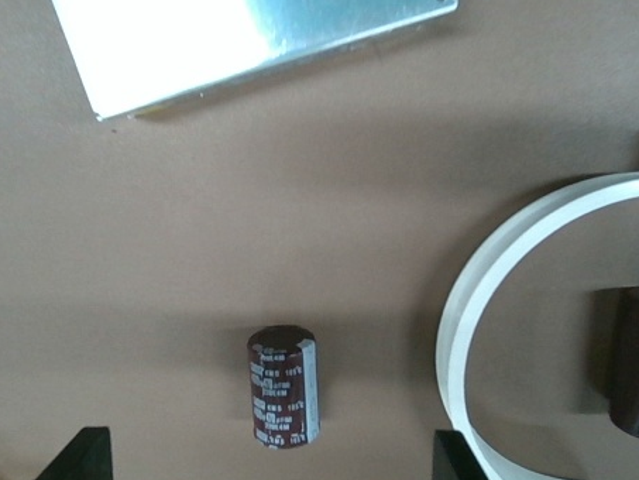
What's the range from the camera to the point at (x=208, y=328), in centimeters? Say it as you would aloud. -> twenty-five centimetres
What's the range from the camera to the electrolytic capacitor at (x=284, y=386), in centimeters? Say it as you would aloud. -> twenty-three centimetres
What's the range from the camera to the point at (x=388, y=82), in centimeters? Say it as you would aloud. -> twenty-three centimetres
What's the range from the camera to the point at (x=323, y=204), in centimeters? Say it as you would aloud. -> twenty-four centimetres
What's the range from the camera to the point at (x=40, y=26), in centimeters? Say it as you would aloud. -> twenty-two centimetres
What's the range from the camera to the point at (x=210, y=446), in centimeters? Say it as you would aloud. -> twenty-seven centimetres
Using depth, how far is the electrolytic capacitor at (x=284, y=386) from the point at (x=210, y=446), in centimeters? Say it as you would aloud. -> seven centimetres
